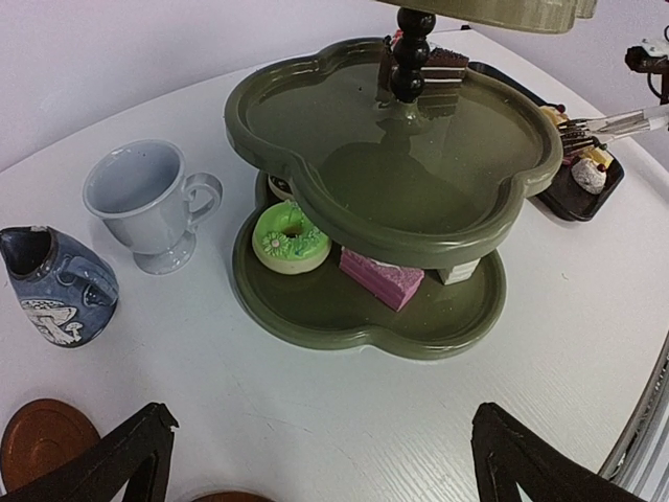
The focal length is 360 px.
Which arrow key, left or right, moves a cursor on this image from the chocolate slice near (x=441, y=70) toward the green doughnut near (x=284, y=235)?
left

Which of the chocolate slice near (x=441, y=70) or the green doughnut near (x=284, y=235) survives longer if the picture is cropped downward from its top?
the green doughnut

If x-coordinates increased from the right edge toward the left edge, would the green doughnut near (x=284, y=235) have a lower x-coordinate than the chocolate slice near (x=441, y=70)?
no

